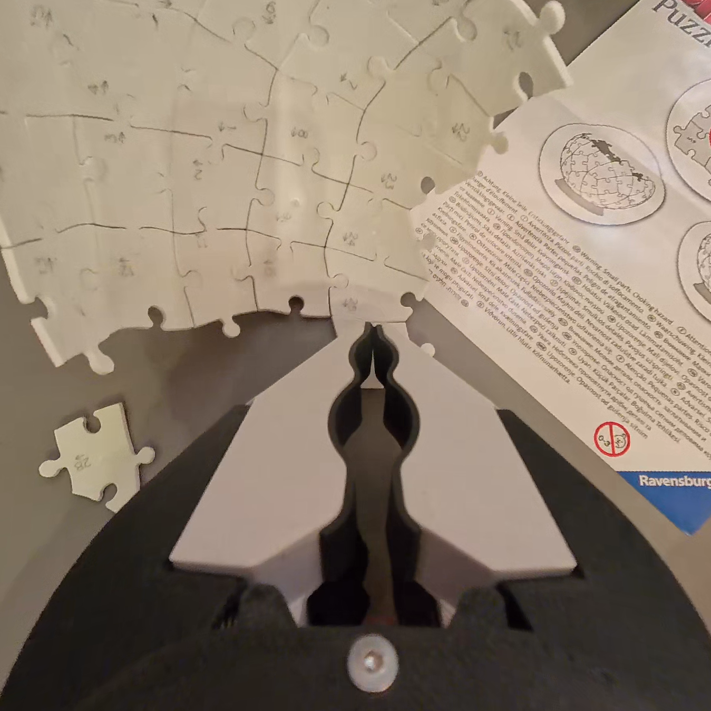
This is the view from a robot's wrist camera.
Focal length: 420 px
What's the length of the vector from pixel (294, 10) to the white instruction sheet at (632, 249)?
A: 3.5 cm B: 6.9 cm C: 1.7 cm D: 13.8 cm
D
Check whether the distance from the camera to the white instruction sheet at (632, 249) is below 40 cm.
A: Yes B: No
A
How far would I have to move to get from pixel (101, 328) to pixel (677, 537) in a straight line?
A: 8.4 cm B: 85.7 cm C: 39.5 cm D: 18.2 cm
D
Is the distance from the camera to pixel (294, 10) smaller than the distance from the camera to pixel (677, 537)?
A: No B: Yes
B
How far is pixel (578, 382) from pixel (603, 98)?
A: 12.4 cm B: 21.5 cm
A
